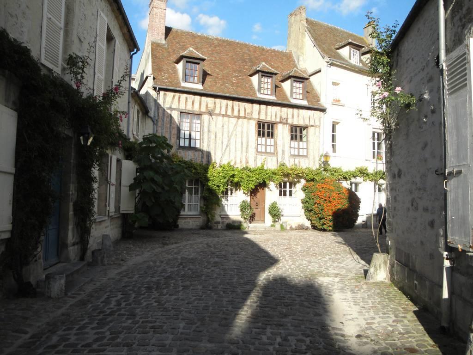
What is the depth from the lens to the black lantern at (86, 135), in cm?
687.1
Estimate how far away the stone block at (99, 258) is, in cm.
748.0
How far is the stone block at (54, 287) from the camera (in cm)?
513.7
